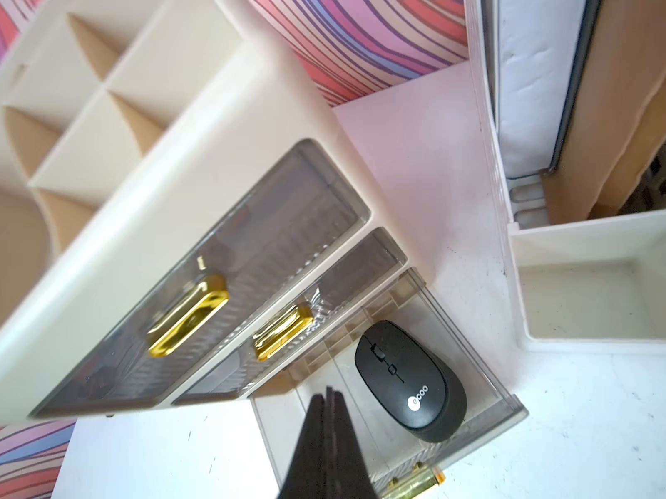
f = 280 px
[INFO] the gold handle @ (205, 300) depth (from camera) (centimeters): 13
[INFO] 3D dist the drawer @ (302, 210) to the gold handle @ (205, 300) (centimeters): 6
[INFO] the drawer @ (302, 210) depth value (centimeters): 13
